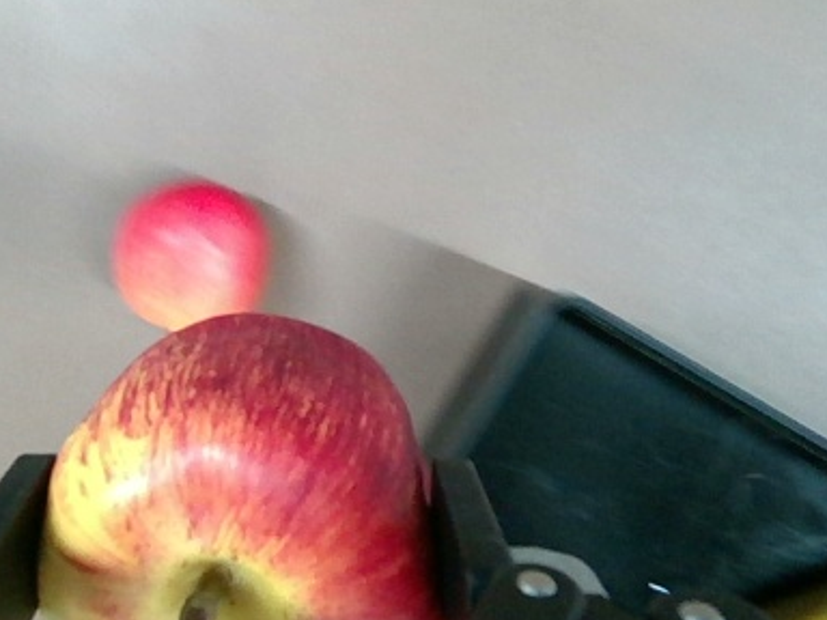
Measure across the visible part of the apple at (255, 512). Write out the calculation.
Actual span ≈ 6.2 cm
Edges: (46, 512), (425, 512)
Span in pixels = 425 - 46 = 379 px
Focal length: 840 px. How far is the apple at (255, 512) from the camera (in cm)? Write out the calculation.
Distance from the camera = focal length * actual span / span in pixels = 840 * 6.2 / 379 = 13.7 cm
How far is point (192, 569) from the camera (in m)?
0.128
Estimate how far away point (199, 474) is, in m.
0.127
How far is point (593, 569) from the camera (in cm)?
45.1
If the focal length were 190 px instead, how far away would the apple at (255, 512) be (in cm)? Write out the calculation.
Distance from the camera = focal length * actual span / span in pixels = 190 * 6.2 / 379 = 3.1 cm
